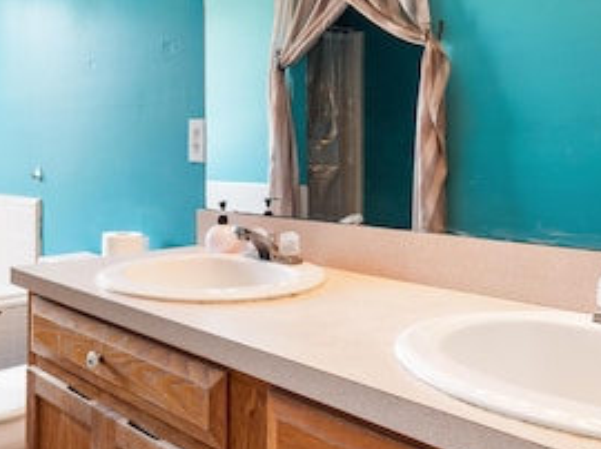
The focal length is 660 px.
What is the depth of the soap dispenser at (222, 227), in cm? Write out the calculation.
Opposite edges: (222, 200), (222, 254)
Real size ≈ 12.7 cm
Size in pixels = 254 − 200 = 54 px
Depth = focal length × real size / size in pixels = 660 × 12.7 / 54 = 155.2 cm
